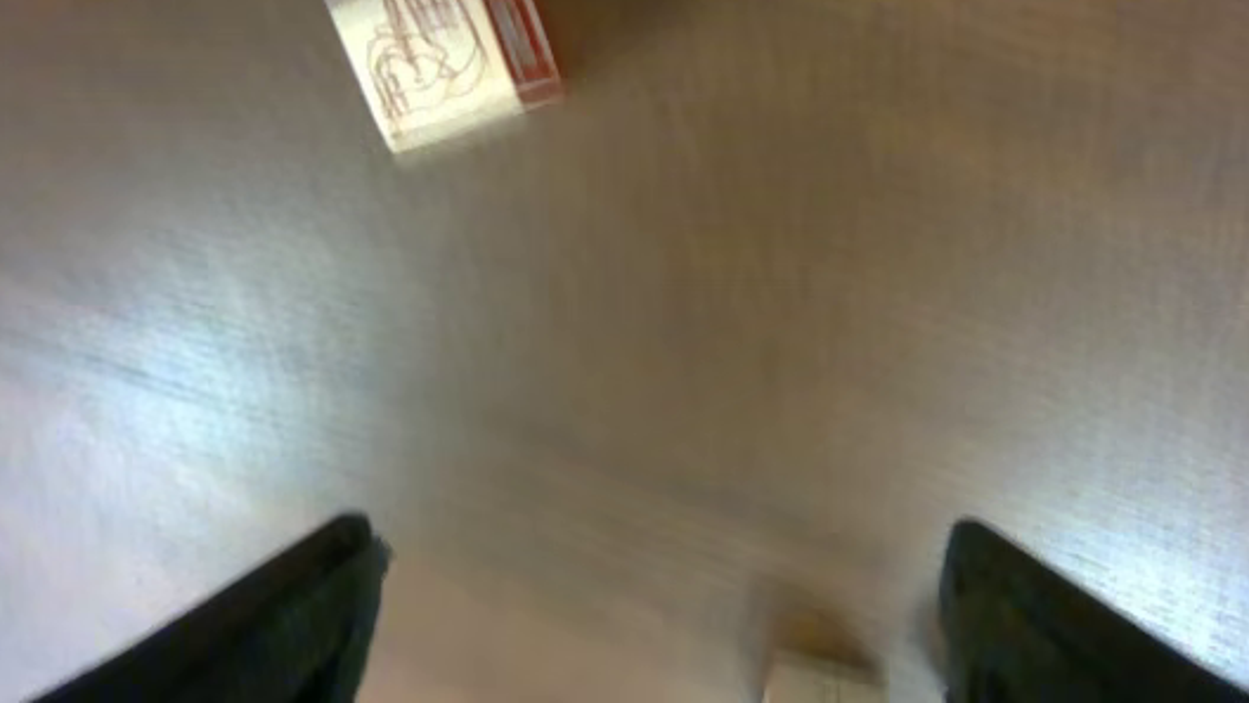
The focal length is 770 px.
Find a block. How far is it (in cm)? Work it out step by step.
Pixel: (434, 8)
Edges: (353, 72), (534, 1)
Span in pixels = sqrt((534 - 353)**2 + (72 - 1)**2) = 194 px
Real span ~ 3.8 cm
Depth = focal length * real span / span in pixels = 770 * 3.8 / 194 = 15.1 cm
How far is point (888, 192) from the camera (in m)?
0.164
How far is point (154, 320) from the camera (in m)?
0.219
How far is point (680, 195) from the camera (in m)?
0.175
